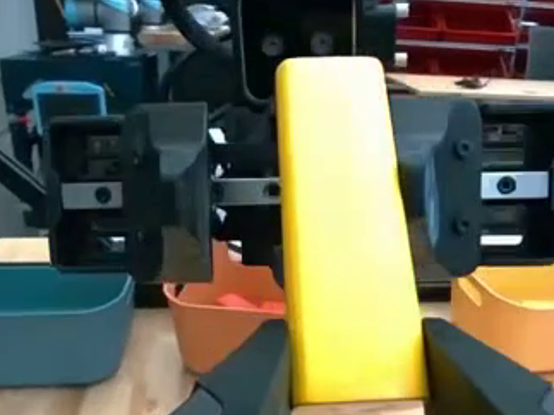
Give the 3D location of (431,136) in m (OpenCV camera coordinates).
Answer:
(0.046, -0.021, 0.166)

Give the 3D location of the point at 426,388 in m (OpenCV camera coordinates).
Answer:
(0.026, 0.032, 0.094)

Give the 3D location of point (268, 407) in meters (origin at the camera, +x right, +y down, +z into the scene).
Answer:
(-0.001, 0.027, 0.074)

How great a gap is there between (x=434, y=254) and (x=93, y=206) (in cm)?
11.7

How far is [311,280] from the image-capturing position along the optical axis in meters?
0.104

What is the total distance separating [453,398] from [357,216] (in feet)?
0.136

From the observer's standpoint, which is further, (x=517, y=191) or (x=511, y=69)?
(x=511, y=69)

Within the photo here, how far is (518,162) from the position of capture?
19.4 centimetres

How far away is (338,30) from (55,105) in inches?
93.17

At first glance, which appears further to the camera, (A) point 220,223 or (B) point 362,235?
(A) point 220,223

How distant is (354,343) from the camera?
0.098 metres

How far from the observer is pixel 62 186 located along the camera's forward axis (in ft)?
0.653

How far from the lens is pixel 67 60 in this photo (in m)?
2.403

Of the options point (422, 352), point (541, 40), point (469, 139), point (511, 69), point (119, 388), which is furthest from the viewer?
point (511, 69)

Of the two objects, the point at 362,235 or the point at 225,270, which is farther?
the point at 225,270

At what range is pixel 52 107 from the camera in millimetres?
2361

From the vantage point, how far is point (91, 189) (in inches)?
7.72

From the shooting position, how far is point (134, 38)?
99.70 inches

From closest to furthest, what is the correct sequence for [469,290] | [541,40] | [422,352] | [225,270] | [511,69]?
[422,352]
[469,290]
[225,270]
[541,40]
[511,69]

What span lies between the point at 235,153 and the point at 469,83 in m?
3.308

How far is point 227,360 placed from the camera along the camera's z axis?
0.083 m

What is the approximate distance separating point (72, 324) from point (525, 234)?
34.6cm

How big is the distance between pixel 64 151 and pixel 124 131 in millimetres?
36
